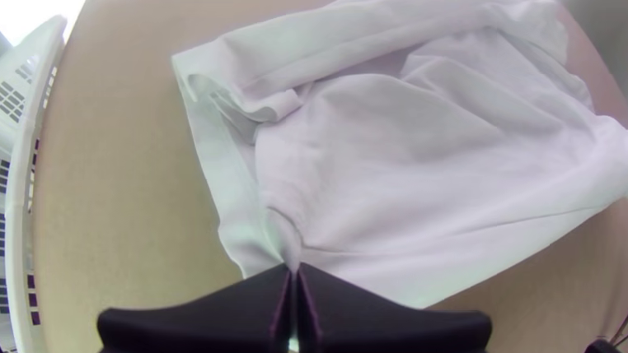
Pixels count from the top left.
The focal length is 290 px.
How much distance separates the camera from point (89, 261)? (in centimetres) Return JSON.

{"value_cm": 17.7}

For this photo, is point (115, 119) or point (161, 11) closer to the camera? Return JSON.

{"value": "point (115, 119)"}

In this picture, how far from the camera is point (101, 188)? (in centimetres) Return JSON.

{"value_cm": 19.9}

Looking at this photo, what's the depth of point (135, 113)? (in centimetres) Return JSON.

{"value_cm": 22.6}

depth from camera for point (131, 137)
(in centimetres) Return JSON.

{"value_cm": 21.7}

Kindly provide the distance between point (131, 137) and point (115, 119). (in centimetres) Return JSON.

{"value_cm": 3.4}

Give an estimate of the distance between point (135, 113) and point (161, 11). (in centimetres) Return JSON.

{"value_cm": 16.5}

